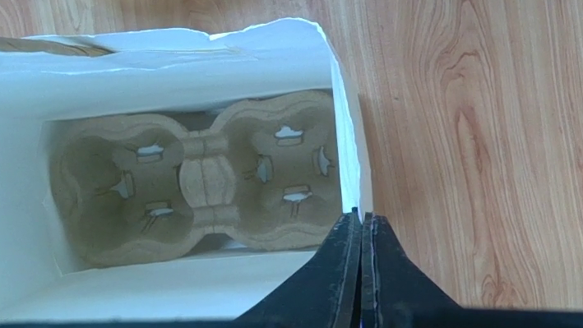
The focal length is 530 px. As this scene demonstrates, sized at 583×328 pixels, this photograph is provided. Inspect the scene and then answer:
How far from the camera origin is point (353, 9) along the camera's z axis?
0.393m

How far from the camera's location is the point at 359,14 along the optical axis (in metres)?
0.392

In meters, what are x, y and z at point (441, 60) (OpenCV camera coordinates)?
(0.112, -0.077, 0.385)

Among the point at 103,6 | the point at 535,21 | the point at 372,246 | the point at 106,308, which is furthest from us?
the point at 103,6

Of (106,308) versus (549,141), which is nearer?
(106,308)

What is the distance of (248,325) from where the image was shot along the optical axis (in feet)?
0.116

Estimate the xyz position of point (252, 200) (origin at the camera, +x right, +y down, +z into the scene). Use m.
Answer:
(-0.026, 0.026, 0.382)

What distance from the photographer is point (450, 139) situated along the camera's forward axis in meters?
0.387

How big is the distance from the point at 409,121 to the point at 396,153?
0.085 feet

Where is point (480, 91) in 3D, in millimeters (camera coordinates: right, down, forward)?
(141, -54, 381)

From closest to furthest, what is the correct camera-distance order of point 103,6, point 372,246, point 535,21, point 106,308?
point 372,246, point 106,308, point 535,21, point 103,6

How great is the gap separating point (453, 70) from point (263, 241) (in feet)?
0.619

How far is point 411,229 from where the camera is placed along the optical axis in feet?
1.297

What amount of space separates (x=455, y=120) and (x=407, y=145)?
0.041 metres

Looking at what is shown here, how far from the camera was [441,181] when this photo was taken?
0.390 m

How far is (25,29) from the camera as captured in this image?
17.09 inches

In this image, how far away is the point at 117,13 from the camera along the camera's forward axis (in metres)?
0.422

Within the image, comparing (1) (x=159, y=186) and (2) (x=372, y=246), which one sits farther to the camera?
(1) (x=159, y=186)

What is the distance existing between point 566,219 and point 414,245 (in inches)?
4.62

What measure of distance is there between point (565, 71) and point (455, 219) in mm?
138

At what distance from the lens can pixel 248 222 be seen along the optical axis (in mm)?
386

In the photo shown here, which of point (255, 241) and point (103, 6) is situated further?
point (103, 6)

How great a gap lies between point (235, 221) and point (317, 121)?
0.093 meters
